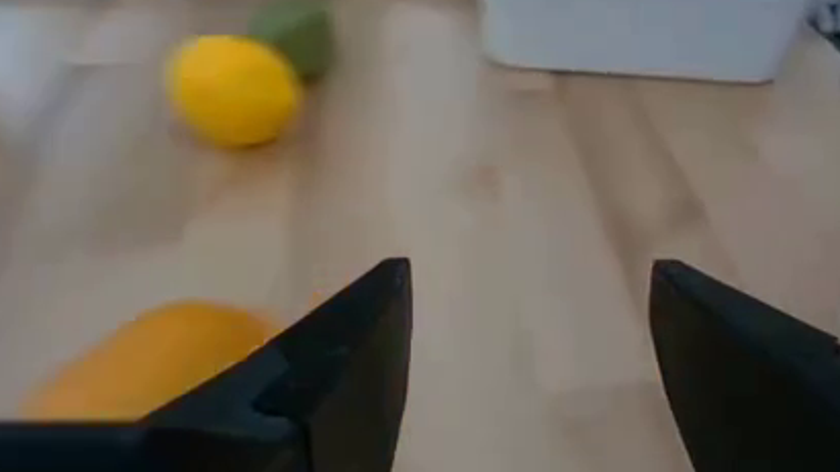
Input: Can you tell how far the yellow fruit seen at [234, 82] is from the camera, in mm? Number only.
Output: 300
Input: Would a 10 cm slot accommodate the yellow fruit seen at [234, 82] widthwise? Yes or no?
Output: Yes
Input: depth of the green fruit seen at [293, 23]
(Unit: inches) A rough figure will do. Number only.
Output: 14
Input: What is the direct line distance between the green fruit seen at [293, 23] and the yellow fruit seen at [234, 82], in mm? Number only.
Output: 67
